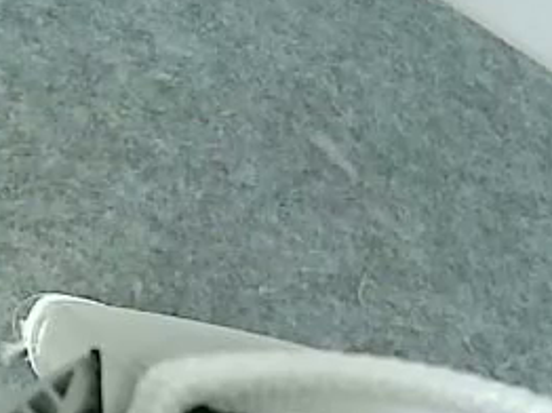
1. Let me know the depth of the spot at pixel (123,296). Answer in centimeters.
31.5
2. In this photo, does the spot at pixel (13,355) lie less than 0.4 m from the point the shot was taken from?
yes
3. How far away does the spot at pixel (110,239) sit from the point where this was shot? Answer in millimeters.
326
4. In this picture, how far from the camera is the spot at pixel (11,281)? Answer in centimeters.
29.8
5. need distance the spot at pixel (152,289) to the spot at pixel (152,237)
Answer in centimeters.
2.2
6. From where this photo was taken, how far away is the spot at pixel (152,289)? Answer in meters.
0.322
